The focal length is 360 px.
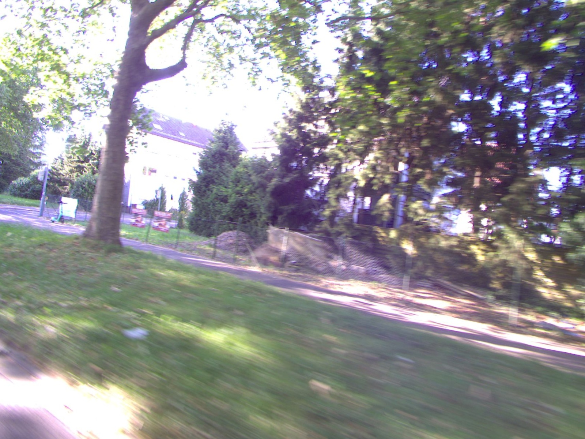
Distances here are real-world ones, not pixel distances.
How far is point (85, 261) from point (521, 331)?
978cm

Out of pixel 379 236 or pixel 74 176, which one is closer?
pixel 379 236

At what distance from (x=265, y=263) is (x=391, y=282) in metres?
5.05

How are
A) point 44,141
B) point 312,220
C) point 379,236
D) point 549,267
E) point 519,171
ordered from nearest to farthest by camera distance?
point 549,267
point 519,171
point 379,236
point 312,220
point 44,141

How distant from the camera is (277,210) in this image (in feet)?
66.0

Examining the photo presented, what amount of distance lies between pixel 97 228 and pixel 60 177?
1570 inches

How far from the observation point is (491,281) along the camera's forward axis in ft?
39.2

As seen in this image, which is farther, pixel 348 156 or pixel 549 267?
pixel 348 156

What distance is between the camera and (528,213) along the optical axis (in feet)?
33.1

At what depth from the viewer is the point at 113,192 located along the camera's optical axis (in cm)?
950

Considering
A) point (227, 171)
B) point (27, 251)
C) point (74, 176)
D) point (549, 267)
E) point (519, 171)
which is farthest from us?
point (74, 176)

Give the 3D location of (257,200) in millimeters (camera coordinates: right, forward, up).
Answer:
(-1727, 18495, 915)

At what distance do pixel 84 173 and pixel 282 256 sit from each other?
3597 centimetres

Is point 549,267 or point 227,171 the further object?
point 227,171

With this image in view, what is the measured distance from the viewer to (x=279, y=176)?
1902 cm

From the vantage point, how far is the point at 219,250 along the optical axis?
1767cm

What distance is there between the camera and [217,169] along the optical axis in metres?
25.0

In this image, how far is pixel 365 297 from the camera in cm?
1011

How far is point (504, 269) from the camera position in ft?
37.6

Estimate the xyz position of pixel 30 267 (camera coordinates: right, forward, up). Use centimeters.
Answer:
(-435, 629, -77)

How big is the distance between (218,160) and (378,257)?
48.6 ft

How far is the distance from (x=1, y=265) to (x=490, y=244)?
13151 mm

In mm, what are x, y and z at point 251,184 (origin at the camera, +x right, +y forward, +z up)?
(-2236, 19881, 1825)
